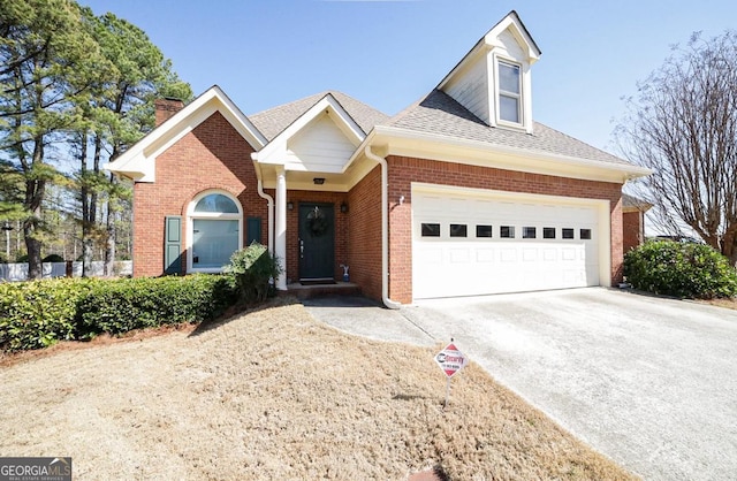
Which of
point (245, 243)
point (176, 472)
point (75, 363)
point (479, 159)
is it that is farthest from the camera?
point (245, 243)

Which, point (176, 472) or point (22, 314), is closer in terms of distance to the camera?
point (176, 472)

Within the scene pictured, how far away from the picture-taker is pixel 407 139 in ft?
20.6

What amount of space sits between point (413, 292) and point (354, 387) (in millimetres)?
3497

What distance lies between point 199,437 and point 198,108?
385 inches

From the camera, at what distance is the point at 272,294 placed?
752cm

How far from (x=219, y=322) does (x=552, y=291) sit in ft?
28.0

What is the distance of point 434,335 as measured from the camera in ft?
16.0

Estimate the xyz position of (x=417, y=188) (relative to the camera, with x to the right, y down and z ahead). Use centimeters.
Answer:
(111, -118, 670)

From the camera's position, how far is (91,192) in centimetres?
1831

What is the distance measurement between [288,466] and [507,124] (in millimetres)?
9197

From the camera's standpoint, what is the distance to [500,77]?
339 inches

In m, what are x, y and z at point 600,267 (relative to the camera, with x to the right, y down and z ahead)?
(7.04, 0.82, 9.01)

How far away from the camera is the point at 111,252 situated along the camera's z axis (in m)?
21.5

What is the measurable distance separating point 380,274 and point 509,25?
799cm

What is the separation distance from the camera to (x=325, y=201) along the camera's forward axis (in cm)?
988

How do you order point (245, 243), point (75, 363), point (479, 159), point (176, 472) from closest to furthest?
point (176, 472)
point (75, 363)
point (479, 159)
point (245, 243)

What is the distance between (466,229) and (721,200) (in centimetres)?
973

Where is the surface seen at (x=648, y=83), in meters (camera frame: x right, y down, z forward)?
(10.77, -6.04, 11.41)

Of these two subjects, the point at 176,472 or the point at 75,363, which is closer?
the point at 176,472

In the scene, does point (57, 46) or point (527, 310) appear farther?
point (57, 46)

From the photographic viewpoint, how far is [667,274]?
8.07 meters

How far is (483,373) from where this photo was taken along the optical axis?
3.70m
